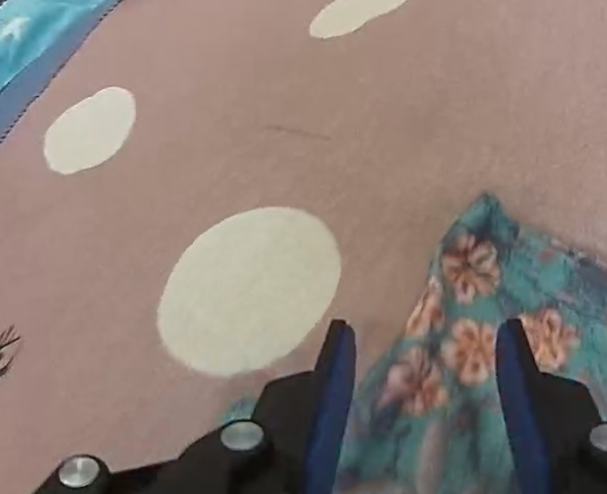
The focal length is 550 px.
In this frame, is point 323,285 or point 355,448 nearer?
point 355,448

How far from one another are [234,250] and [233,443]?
0.429ft

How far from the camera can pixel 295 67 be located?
270mm

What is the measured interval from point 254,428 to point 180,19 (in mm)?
341

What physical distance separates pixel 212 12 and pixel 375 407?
0.30 meters

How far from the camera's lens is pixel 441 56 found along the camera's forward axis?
0.22 meters

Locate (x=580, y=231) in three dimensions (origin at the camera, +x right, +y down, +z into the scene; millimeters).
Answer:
(84, -4, 152)

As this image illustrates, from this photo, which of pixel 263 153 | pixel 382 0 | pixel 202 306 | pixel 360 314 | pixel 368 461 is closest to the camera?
pixel 368 461

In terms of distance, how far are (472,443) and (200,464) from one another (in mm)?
84

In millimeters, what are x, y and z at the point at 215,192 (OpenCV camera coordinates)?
(-38, -23, 233)

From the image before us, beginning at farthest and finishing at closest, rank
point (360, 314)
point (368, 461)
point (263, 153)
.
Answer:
point (263, 153) > point (360, 314) > point (368, 461)

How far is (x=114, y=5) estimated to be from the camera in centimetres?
39.8

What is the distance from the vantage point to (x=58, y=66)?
14.86 inches

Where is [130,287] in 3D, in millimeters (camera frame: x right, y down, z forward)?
(-74, 18, 223)

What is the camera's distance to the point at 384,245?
18.3cm

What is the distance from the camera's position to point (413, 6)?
0.839 feet

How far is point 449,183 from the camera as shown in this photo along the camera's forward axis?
185mm

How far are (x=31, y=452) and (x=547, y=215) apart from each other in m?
0.22

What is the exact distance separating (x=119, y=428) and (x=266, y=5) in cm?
26.4

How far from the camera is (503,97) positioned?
19.6 cm

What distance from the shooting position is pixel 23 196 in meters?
0.31

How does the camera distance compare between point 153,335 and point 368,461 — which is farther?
point 153,335

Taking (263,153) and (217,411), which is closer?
(217,411)
